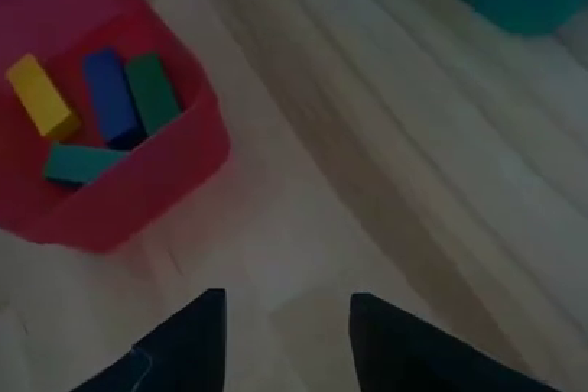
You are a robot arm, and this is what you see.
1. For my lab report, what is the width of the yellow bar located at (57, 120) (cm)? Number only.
2.5
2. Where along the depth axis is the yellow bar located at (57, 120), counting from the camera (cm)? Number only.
30.8
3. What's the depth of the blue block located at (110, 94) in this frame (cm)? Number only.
30.2
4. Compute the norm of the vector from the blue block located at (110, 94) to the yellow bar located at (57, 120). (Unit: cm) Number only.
4.0
